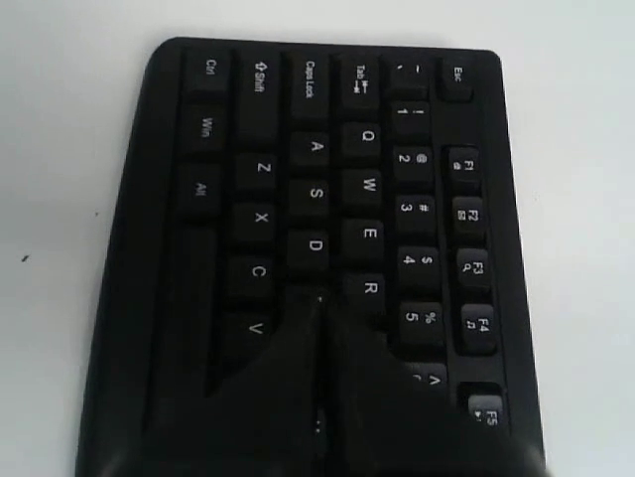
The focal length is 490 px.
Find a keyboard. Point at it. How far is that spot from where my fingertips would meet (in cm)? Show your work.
Where the fingertips would meet: at (323, 356), depth ≈ 12.0 cm
Keyboard: at (290, 169), depth ≈ 17.7 cm
Ahead = object depth - fingertip depth = 17.7 - 12.0 = 5.7 cm
Right of the fingertips ≈ -1.1 cm
Down from the fingertips ≈ -5.1 cm
Distance = √(ahead² + right² + down²) = √(5.7² + (-1.1)² + (-5.1)²) = 7.7 cm
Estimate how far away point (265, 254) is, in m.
0.168
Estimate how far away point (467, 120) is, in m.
0.189
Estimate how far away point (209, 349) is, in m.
0.157
